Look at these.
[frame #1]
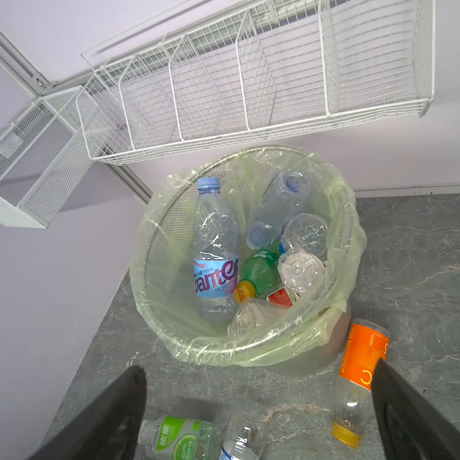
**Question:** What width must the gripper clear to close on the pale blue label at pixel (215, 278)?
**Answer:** 5.7 centimeters

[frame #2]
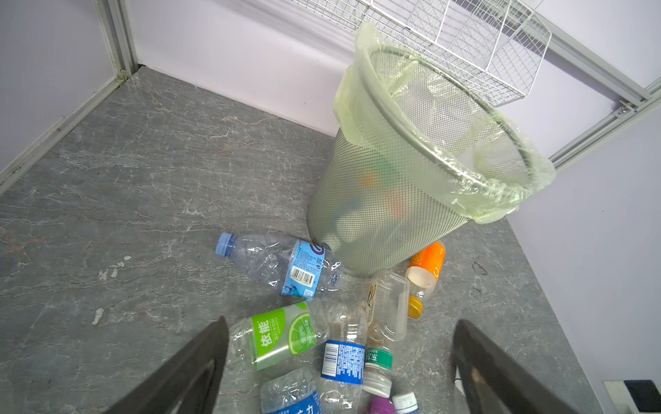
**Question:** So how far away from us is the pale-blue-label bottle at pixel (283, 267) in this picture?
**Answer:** 34.7 centimeters

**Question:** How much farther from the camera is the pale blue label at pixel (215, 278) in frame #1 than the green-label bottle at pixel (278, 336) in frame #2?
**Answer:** 7.7 centimeters

